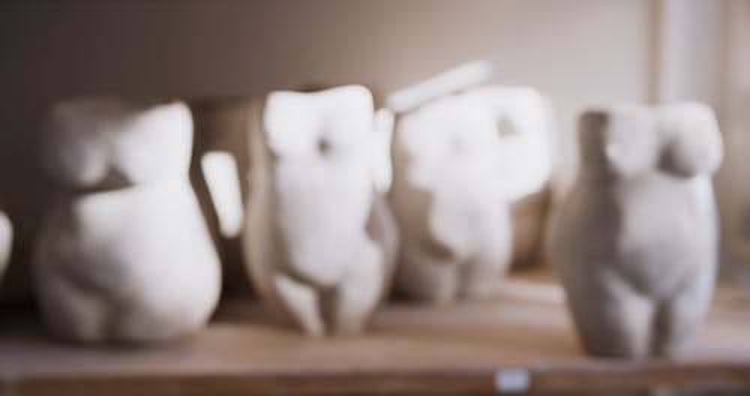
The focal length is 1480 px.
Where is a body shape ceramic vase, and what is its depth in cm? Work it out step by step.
Position in the image: (639, 230)
Edges: (627, 356), (654, 110)
Apparent size = sqrt((654 - 627)**2 + (356 - 110)**2) = 247 px
Physical size ~ 17.5 cm
Depth = focal length * physical size / apparent size = 1480 * 17.5 / 247 = 104.9 cm
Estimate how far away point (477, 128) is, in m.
1.225
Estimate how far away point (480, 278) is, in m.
1.237
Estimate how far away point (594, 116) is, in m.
1.038
